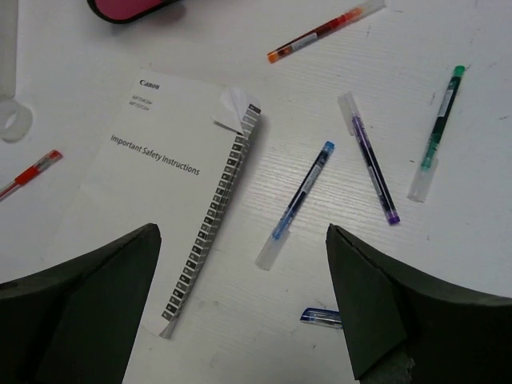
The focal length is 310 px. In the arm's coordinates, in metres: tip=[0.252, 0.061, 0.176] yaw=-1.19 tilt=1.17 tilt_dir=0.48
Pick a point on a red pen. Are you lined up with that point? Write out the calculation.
Red pen: at (54, 156)
Where the gripper would land, going straight down: (285, 257)
Gap right in the image ≈ -0.286 m
Gap up in the image ≈ 0.124 m
Image right, in the arm's axes = (cos(yaw), sin(yaw)) = (cos(-1.19), sin(-1.19)) = (0.372, -0.928)
Image up, in the arm's axes = (-sin(yaw), cos(yaw)) = (0.928, 0.372)
Move = gap right × image right + gap up × image up = -0.286 × (0.372, -0.928) + 0.124 × (0.928, 0.372) = (0.009, 0.312) m
Target = tip + move = (0.252, 0.061) + (0.009, 0.312) = (0.261, 0.373) m
Length of the move = √(0.009² + 0.312²) = 0.312 m
Lined up (within 0.02 m)? 0.312 ≥ 0.02, so no
